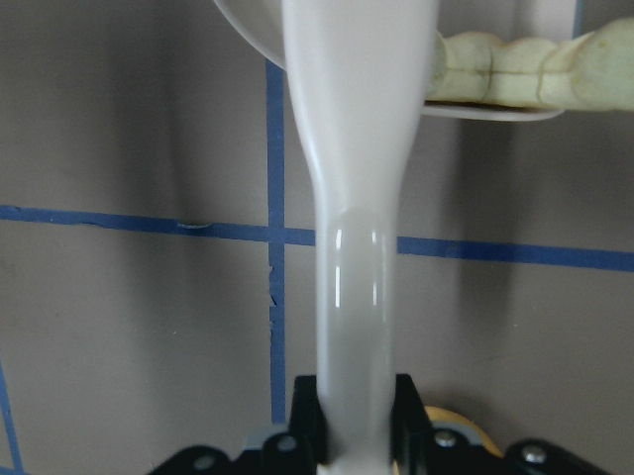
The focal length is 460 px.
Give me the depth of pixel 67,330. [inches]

I'd say 13.3 inches.

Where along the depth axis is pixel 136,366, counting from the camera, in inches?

Around 13.0 inches.

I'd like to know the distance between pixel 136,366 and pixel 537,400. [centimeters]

Around 26.6 centimeters, point to point.

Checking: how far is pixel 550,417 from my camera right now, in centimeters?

26.0 centimeters.

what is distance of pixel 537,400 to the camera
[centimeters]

Maybe 25.9 centimeters.

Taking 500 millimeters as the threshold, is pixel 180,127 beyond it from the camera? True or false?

false

